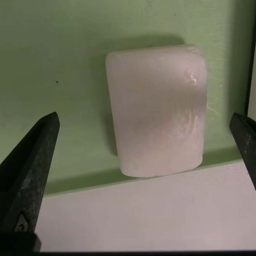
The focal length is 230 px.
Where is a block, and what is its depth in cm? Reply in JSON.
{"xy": [158, 110], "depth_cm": 14.2}
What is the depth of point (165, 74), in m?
0.133
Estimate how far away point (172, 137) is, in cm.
15.0
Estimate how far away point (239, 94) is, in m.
0.167
